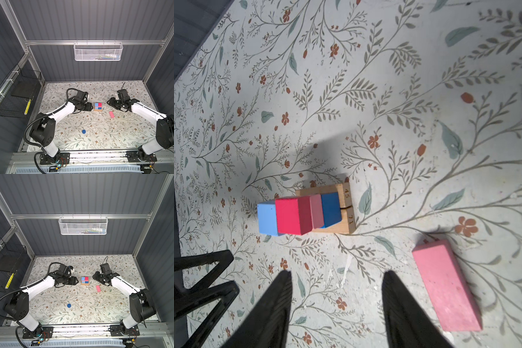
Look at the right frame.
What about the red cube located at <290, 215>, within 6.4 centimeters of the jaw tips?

no

